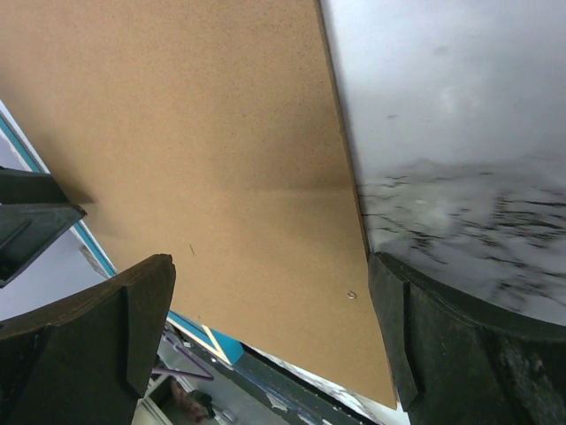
- Which one is more in the foreground, point (163, 226) or point (245, 161)?
- Point (245, 161).
- By how much does the camera's distance to point (346, 26) exceed its distance to point (537, 31) (inches)?
- About 1.0 inches.
- In this picture, how far from the camera is point (539, 111) (inches)?
- About 3.3 inches.
